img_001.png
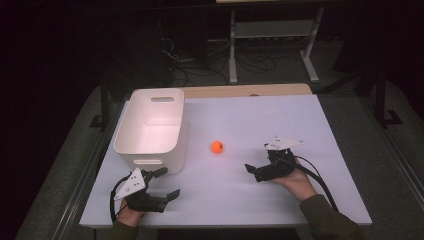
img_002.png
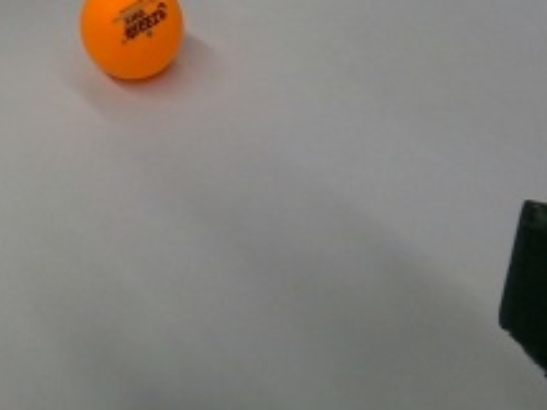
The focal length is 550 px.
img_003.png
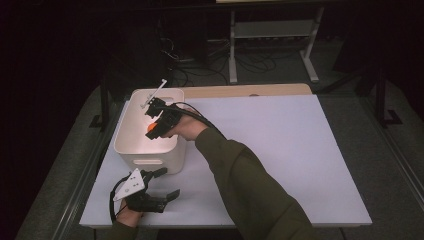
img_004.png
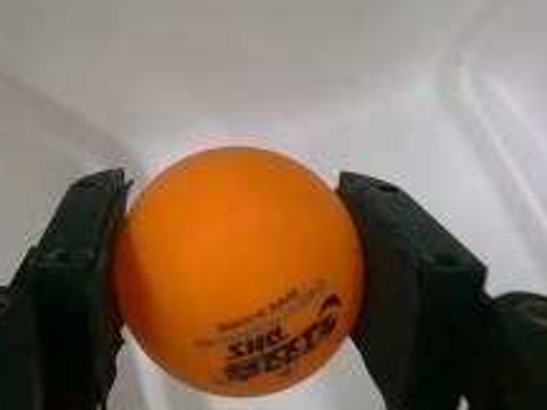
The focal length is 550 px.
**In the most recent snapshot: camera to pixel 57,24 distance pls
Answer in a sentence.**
The camera is separated from pixel 57,24 by 6.5 in.

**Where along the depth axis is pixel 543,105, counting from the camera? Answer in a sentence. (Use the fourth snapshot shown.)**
The distance from the camera to pixel 543,105 comes out to 10.6 in.

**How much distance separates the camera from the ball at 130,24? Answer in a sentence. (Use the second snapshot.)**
By my estimate, the ball at 130,24 is 7.3 in from the camera.

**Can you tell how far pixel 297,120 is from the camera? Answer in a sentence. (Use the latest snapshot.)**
The camera is separated from pixel 297,120 by 10.6 in.

